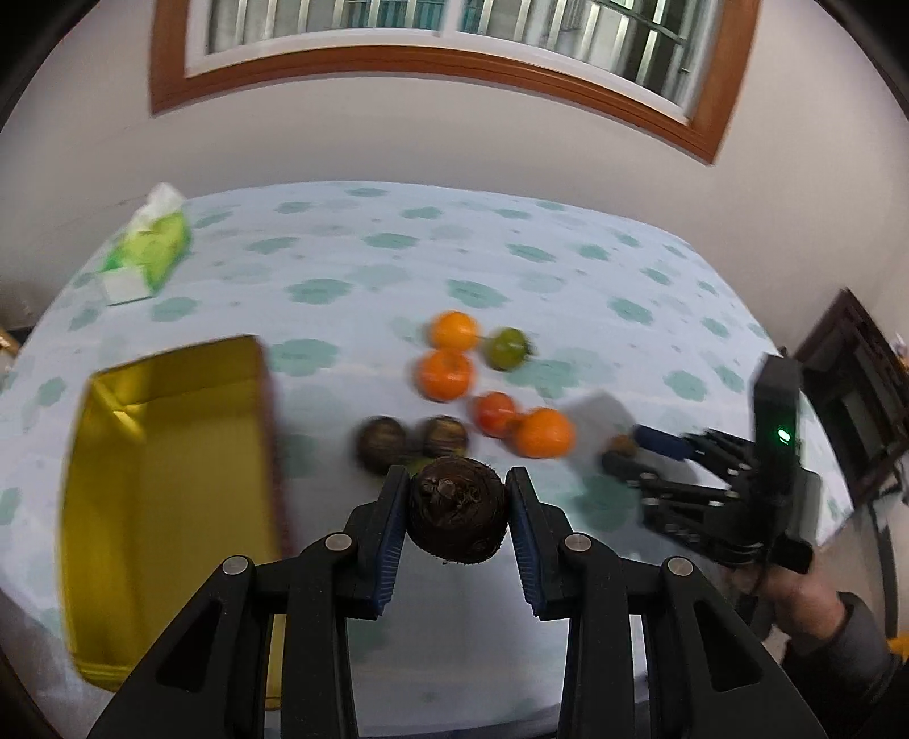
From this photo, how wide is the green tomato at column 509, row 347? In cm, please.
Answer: 3.8 centimetres
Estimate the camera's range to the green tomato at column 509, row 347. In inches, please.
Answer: 11.0 inches
